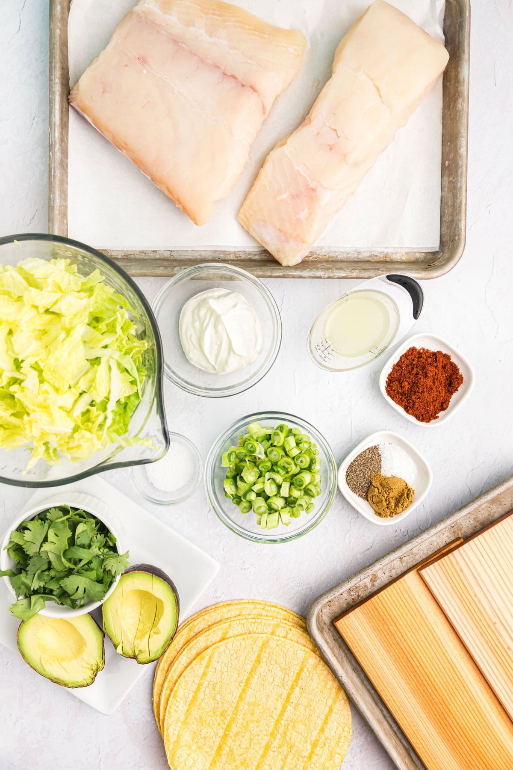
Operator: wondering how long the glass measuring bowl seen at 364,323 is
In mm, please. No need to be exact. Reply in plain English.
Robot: The true length of the glass measuring bowl seen at 364,323, not its pixel size, is 103 millimeters.
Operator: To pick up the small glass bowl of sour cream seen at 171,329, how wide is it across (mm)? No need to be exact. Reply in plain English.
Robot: To fit around the small glass bowl of sour cream seen at 171,329, the fingers should spread 104 millimeters.
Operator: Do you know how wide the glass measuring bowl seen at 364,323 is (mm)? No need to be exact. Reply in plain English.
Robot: The physical width of the glass measuring bowl seen at 364,323 comes out to 54 millimeters.
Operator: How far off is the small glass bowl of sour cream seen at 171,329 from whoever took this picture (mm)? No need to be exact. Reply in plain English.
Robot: The depth at the small glass bowl of sour cream seen at 171,329 is 509 millimeters.
